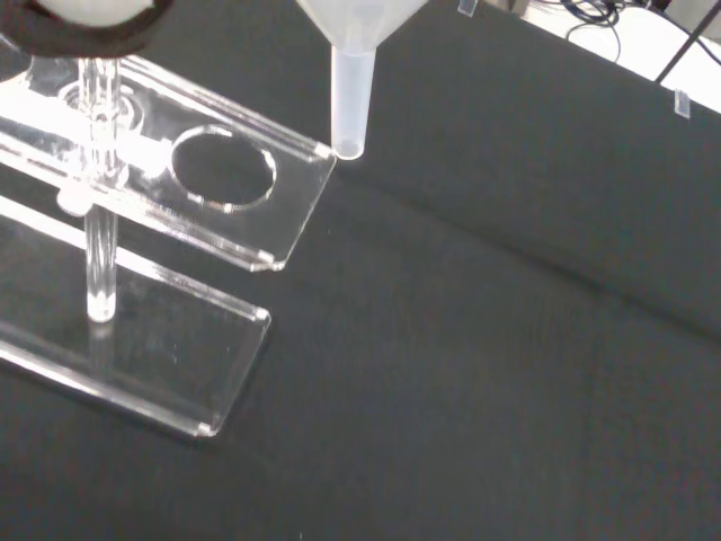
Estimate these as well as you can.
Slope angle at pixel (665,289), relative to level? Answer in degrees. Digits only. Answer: 0
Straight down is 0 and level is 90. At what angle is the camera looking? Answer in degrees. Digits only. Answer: 37
